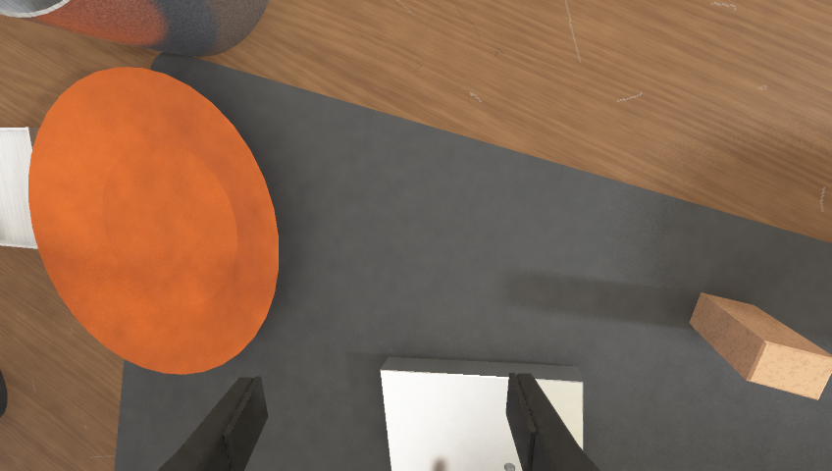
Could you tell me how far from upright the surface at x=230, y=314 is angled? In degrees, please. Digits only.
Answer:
65
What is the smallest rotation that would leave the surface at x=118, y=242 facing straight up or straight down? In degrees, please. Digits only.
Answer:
0
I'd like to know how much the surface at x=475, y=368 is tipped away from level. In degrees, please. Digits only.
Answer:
90
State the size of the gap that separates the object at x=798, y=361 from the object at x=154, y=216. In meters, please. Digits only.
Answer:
0.220
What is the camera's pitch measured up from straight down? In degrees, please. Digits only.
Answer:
19
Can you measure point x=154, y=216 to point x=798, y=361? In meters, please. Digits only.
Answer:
0.345
